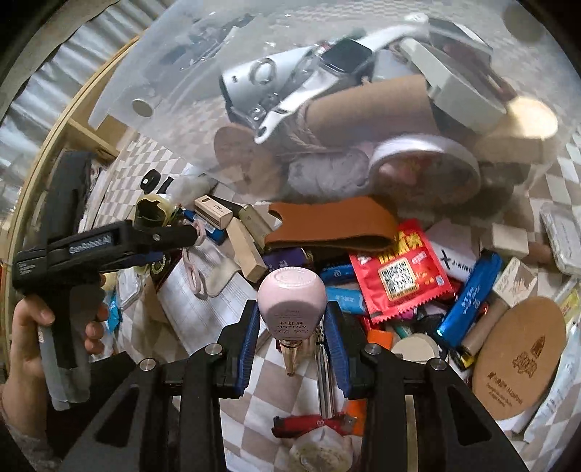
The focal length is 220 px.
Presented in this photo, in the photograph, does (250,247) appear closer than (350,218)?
No

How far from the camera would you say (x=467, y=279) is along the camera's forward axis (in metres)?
0.123

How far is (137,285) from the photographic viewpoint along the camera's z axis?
278 mm

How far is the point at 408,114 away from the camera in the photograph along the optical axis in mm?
96

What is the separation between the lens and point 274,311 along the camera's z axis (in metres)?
0.106

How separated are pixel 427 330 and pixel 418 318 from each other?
0.012 meters

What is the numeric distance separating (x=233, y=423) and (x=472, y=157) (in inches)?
11.48

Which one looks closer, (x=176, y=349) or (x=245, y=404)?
(x=245, y=404)

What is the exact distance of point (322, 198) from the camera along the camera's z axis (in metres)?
0.202

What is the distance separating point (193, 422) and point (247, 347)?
0.041 meters

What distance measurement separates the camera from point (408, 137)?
0.107m

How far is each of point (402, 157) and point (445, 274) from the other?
8.6 cm

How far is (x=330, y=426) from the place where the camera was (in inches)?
5.06

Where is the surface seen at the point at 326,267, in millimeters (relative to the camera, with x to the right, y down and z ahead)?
(27, 15, 182)

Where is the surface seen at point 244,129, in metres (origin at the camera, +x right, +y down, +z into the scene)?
(-0.042, -0.105, 0.173)

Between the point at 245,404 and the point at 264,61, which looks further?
the point at 245,404

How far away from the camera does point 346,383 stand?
0.065 metres

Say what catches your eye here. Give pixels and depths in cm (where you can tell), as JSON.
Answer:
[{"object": "clear plastic container", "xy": [327, 109]}, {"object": "red sachet", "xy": [399, 269], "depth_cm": 14.7}, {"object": "gold cap", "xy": [290, 359], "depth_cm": 14.9}]
